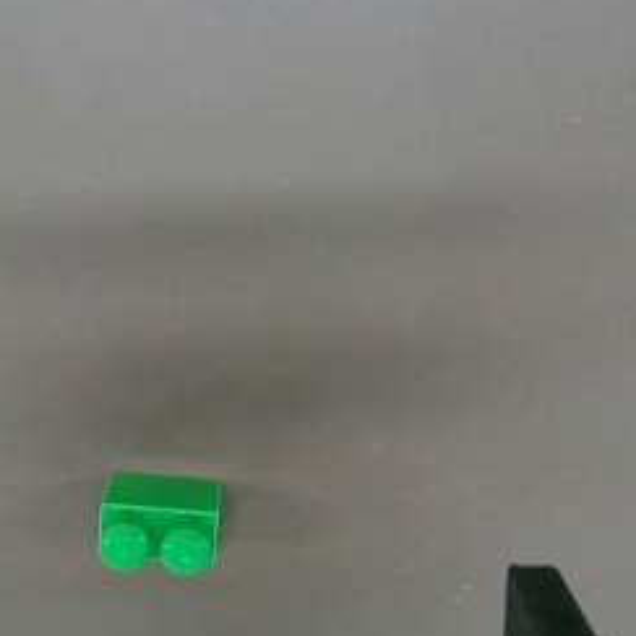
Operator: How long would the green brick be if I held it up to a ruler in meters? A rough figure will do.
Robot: 0.06 m
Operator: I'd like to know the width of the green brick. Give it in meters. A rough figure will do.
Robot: 0.04 m
